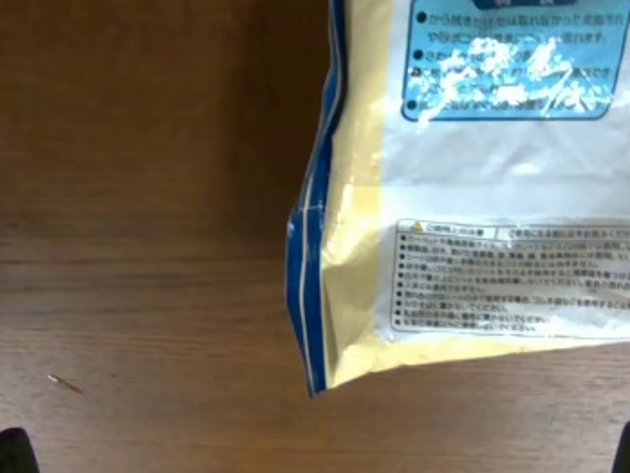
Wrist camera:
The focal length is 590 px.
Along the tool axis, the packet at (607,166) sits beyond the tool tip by 3.5 inches.
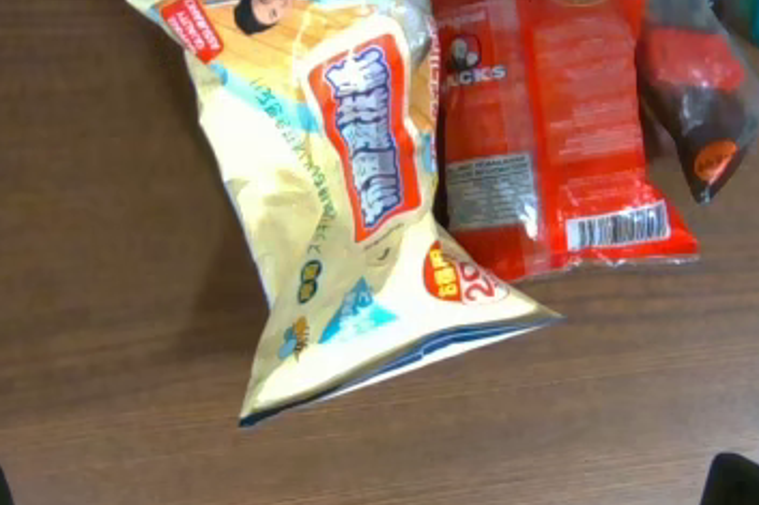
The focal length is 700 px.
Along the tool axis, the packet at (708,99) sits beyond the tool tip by 10.1 inches.
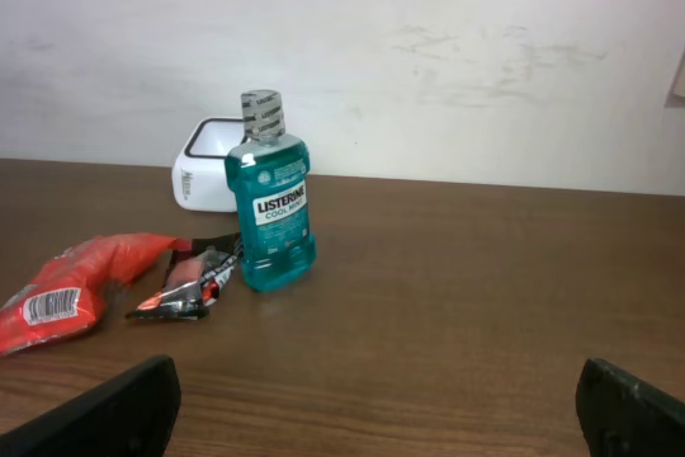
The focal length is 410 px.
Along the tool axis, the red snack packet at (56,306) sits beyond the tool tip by 6.6 inches.
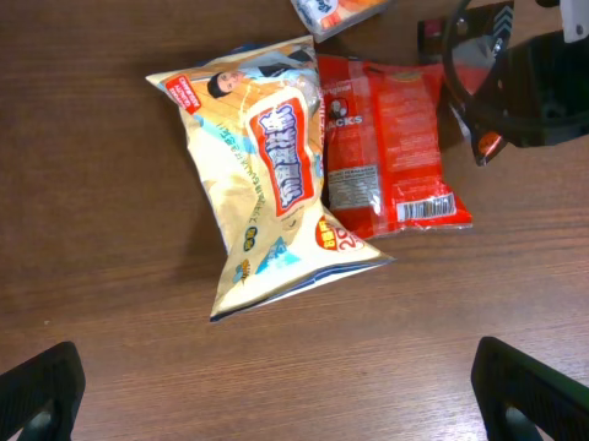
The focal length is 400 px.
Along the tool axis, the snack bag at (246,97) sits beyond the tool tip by 8.8 inches.
